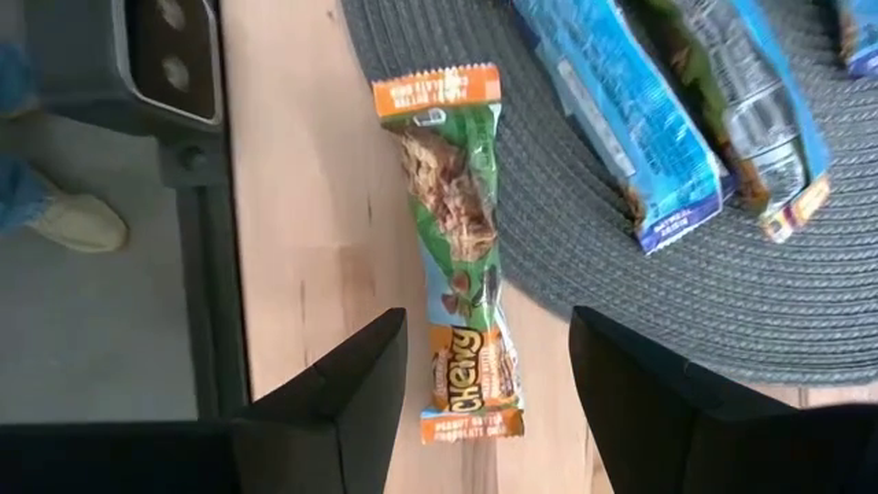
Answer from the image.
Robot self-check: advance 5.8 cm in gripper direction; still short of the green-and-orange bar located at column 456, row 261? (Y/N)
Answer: N.
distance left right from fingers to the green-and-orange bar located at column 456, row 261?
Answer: 0.7 cm to the left.
